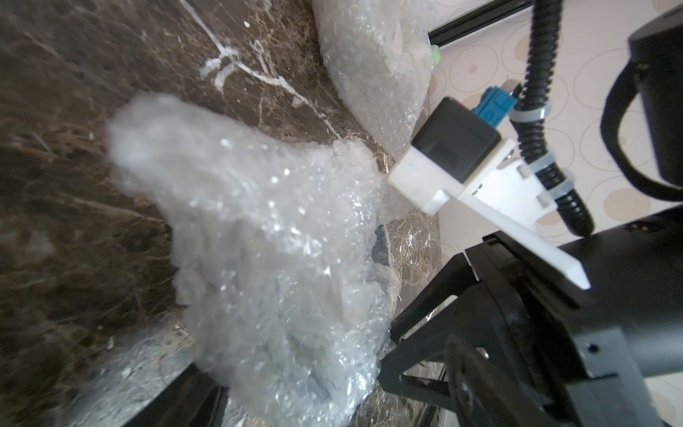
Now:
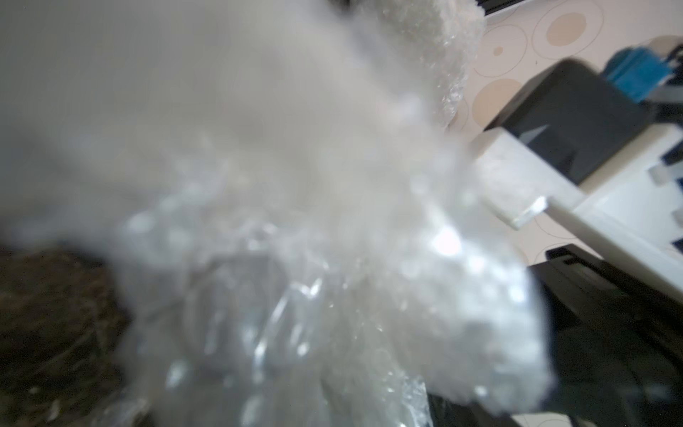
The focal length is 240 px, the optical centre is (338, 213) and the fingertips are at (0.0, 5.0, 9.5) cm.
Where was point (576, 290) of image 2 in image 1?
[486, 261]
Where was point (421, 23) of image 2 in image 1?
[373, 65]
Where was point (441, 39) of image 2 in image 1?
[392, 75]
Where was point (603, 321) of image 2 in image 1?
[496, 278]
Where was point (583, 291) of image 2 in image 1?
[491, 261]
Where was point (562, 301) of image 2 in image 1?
[475, 269]
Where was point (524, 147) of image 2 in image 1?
[425, 157]
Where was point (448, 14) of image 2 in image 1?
[394, 57]
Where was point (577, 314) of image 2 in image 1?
[481, 276]
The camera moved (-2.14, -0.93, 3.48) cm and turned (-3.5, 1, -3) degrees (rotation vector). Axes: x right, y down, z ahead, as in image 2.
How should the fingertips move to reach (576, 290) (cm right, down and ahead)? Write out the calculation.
Match in image 1: (486, 261)
Lens distortion: small
With the camera's turn undone = (486, 261) rotated by (3.5, -1, 3) degrees = (476, 253)
Shift in x = 476 - 576 = -100 px
Pixels from centre = 476 - 338 = 138 px
Depth = (focal length × move right - pixels from centre × move ahead) / shift = (240 × (-2.14) - 138 × 3.48) / (-100) = (-513.6 - 480.24) / (-100) = -993.84 / (-100) = 9.9 cm
Right of the camera ≈ 9.9 cm
Down from the camera ≈ 3.0 cm
From the fingertips = (right, down, depth) - fingertips = (9.9, 3.0, 9.9) - (0.0, 5.0, 9.5) = (9.9, -2.0, 0.4) cm
Between the fingers? no
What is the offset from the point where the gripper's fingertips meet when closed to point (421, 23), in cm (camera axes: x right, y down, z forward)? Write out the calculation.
Match in image 1: (373, 65)
Lens distortion: small
With the camera's turn undone = (373, 65) rotated by (3.5, -1, 3) degrees = (378, 46)
Shift in x = 378 - 421 = -43 px
Pixels from centre = 378 - 338 = 40 px
Depth = (focal length × move right - pixels from centre × move ahead) / shift = (240 × (-2.14) - 40 × 3.48) / (-43) = (-513.6 - 139.2) / (-43) = -652.8 / (-43) = 15.2 cm
Right of the camera ≈ 5.3 cm
Down from the camera ≈ -11.3 cm
From the fingertips = (right, down, depth) - fingertips = (5.3, -11.3, 15.2) - (0.0, 5.0, 9.5) = (5.3, -16.3, 5.7) cm
Between the fingers? no
